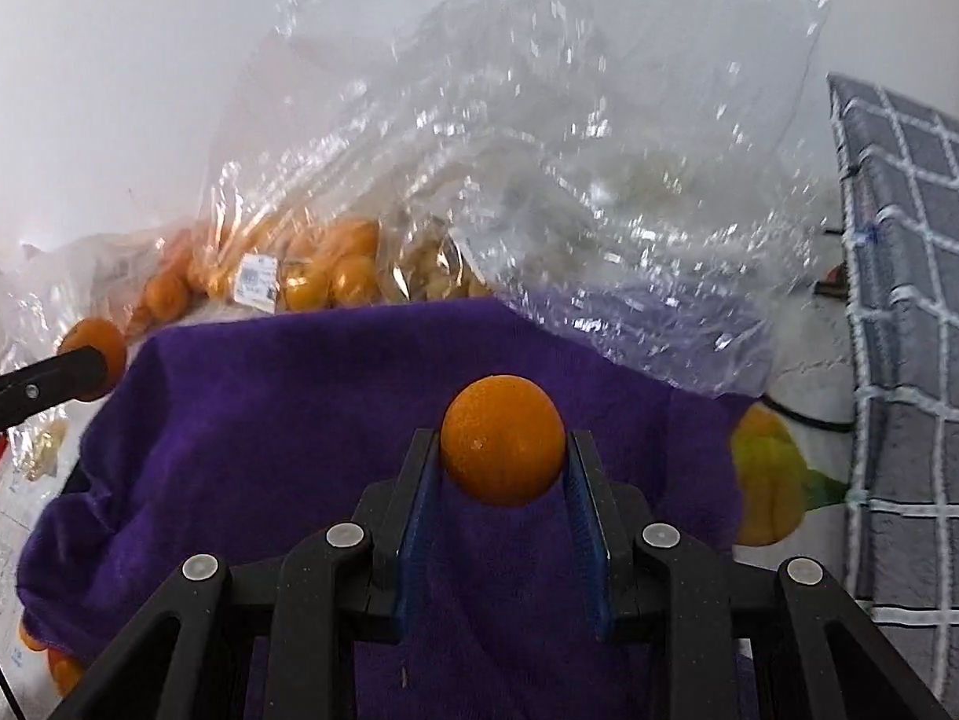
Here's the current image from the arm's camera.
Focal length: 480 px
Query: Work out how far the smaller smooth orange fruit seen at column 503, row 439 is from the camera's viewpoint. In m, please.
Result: Roughly 0.109 metres from the viewpoint.
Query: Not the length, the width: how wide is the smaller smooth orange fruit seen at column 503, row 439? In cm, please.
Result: Something like 3.0 centimetres.
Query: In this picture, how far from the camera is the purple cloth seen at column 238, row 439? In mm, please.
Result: Roughly 230 millimetres from the viewpoint.
